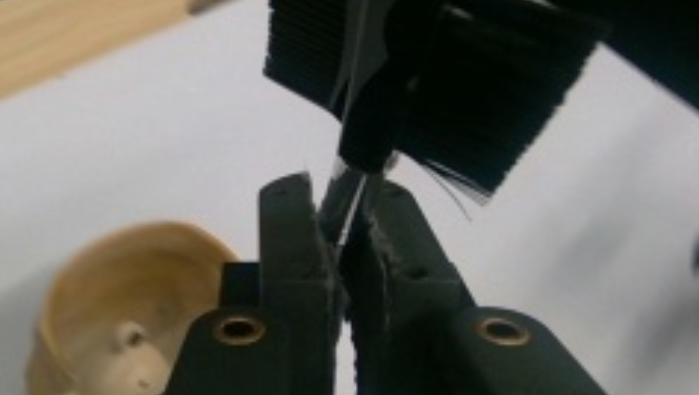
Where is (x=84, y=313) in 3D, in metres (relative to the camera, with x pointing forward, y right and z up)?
(0.237, -0.102, -0.045)

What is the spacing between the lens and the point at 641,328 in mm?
399

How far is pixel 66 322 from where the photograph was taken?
0.226 metres

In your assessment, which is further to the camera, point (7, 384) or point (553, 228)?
point (553, 228)

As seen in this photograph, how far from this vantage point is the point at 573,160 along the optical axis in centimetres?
46.6

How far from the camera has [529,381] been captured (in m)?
0.067

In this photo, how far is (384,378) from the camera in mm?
82

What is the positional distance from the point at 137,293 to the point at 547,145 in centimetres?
31.3

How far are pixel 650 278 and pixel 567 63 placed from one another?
38.5 centimetres

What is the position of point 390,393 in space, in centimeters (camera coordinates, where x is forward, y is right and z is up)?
(8.2, 0.5, -2.5)

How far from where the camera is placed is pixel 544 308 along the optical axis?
15.09 inches

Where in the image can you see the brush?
[417,84]

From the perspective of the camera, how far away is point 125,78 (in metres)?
0.376

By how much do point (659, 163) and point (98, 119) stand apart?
395 mm

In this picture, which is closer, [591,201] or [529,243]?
[529,243]

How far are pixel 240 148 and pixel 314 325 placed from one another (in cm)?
30.4

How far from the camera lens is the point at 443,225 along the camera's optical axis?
0.393 meters

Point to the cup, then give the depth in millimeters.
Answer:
(122, 325), 184 millimeters

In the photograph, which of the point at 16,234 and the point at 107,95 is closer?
the point at 16,234
